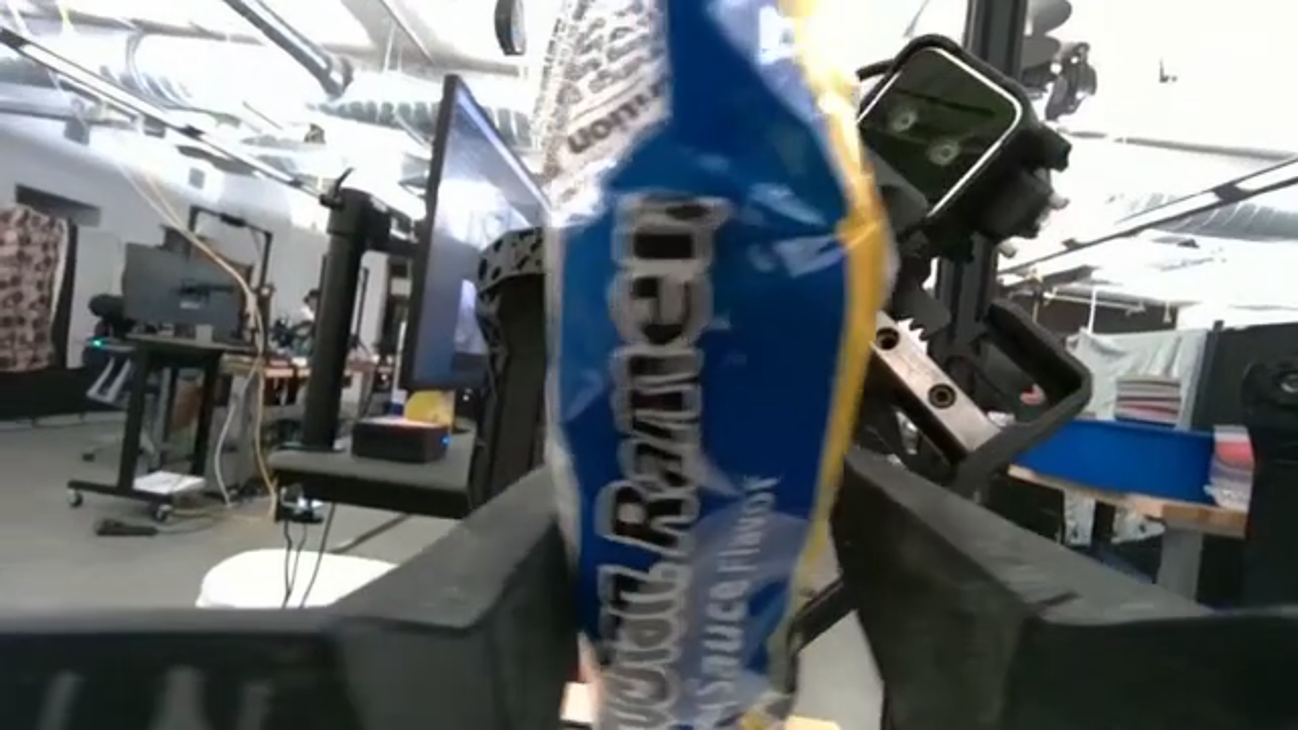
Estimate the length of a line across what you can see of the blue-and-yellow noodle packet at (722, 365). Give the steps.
Physical size ≈ 3.4 cm
Endpoints: (554, 365), (864, 365)
Size in the image = 864 − 554 = 310 px
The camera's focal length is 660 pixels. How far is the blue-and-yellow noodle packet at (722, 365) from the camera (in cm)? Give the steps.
Depth = focal length × physical size / size in the image = 660 × 3.4 / 310 = 7.2 cm
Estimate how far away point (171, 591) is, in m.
2.654
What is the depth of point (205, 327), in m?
3.861
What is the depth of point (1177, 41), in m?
3.161
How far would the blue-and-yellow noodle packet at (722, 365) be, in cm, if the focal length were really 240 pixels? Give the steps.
Depth = focal length × physical size / size in the image = 240 × 3.4 / 310 = 2.6 cm
